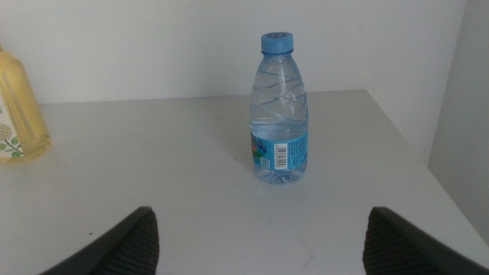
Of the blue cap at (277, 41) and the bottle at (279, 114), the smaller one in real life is the blue cap.
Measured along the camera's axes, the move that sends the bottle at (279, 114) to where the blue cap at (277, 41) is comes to 5 millimeters to the left, 66 millimeters up and 34 millimeters back.
